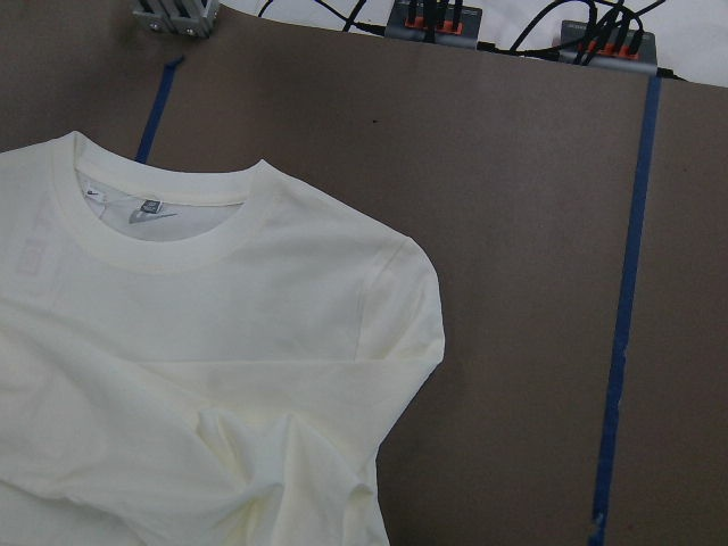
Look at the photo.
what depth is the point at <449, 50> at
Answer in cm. 44.3 cm
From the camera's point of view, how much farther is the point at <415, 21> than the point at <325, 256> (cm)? 12.3 cm
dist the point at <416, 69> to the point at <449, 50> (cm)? 3.3 cm
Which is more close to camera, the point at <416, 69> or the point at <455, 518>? The point at <455, 518>
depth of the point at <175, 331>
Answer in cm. 40.3 cm
